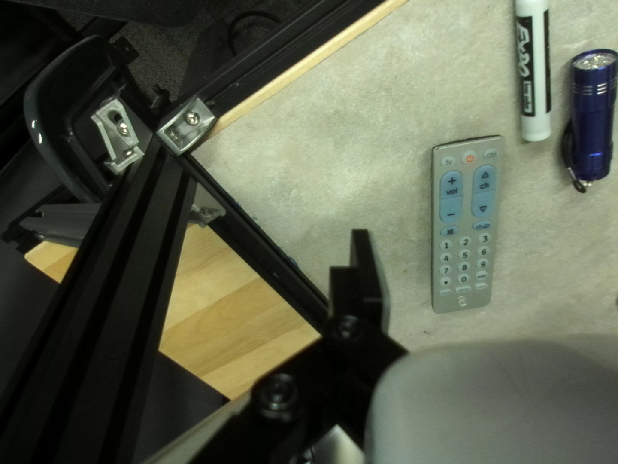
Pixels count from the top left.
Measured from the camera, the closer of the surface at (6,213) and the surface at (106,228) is the surface at (106,228).
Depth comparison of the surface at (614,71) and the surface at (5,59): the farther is the surface at (5,59).
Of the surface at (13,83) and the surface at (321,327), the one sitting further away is the surface at (13,83).
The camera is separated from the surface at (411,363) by 7.9 cm.
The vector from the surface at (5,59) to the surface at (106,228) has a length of 81.1 cm.
